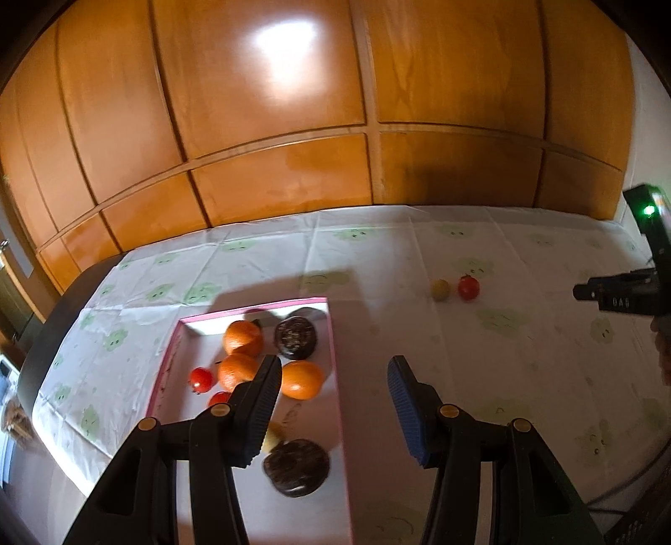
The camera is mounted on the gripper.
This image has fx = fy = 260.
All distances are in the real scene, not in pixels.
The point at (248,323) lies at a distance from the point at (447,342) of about 20.2 centimeters.
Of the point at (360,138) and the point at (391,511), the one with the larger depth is the point at (360,138).
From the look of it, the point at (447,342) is 24.1 centimeters from the camera.
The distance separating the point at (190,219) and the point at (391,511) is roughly 64.0 centimeters.
